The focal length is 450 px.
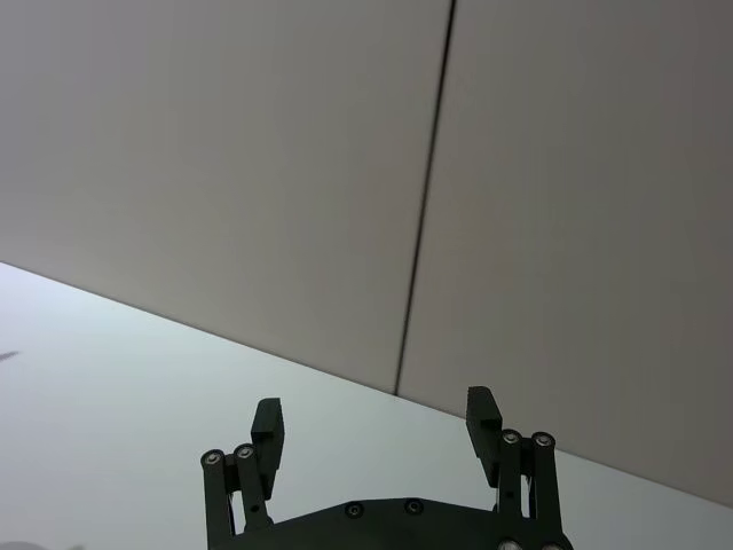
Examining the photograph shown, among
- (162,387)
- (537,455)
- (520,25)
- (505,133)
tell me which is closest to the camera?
(537,455)

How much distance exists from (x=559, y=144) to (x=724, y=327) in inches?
7.26

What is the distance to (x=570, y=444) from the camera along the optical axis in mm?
435

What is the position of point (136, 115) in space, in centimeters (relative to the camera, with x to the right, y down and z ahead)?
(-22.3, -15.8, 44.0)

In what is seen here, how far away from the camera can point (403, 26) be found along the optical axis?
31.4 cm

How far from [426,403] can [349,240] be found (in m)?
0.198

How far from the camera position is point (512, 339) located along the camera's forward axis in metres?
0.404

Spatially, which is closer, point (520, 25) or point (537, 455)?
point (537, 455)

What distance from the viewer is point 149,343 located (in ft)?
1.732

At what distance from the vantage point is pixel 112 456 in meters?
0.411

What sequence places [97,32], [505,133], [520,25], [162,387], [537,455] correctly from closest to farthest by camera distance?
[537,455] < [520,25] < [505,133] < [97,32] < [162,387]

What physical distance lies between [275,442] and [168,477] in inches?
11.88

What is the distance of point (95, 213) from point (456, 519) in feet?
1.842

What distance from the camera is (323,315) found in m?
0.475

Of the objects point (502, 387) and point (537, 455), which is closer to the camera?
point (537, 455)

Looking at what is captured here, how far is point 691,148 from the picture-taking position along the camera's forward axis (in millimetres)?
286

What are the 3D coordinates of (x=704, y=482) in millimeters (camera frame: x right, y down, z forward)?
(305, 186, 400)

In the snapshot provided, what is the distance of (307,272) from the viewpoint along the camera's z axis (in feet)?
1.489

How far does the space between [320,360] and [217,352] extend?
0.120 metres

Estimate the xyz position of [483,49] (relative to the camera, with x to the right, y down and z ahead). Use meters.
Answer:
(0.081, -0.152, 0.302)

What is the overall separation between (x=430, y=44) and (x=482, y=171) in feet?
0.321

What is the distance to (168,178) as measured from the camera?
18.23 inches

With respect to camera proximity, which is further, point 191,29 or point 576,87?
point 191,29
